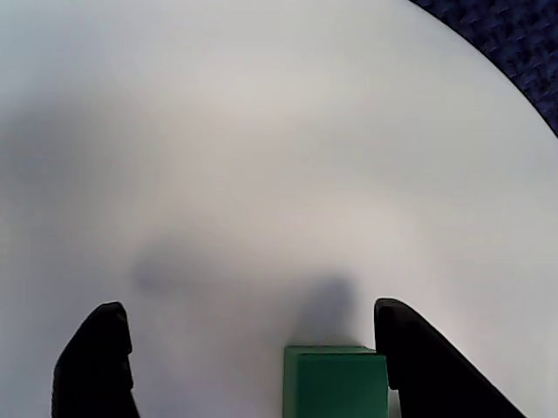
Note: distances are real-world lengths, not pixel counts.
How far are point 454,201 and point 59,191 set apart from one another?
119mm

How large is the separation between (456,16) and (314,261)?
8.7cm

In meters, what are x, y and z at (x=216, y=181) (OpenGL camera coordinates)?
(-0.028, 0.007, -0.134)

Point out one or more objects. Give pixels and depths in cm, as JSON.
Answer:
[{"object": "green cube", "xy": [336, 382], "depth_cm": 10.9}]

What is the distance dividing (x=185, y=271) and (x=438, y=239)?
0.244ft

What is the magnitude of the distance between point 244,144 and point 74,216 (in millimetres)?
56

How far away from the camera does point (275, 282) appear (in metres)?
0.13

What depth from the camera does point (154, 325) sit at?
125 mm

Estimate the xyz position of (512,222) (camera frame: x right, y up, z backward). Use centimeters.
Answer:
(6.2, -0.5, -13.8)

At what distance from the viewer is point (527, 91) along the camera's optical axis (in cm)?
13.4

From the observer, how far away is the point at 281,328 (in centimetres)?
13.1

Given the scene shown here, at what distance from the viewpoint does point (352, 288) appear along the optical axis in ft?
0.45

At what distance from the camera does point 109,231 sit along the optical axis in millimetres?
127

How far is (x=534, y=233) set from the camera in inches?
5.42

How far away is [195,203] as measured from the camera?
13.4 centimetres
